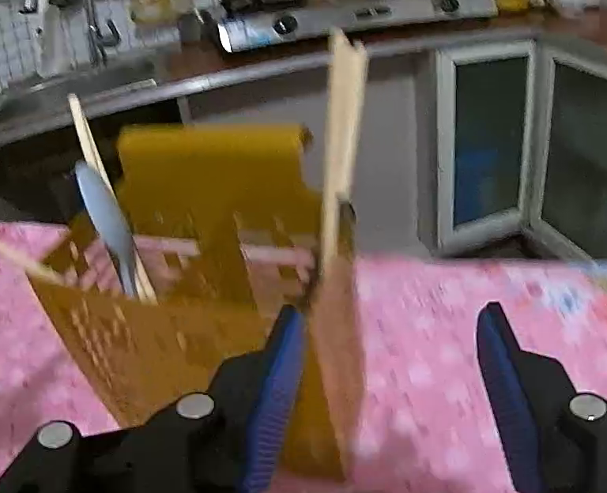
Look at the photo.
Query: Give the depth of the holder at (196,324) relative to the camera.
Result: The distance from the camera to the holder at (196,324) is 7.5 inches.
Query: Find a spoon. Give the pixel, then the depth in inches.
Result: (104,212), 9.4 inches
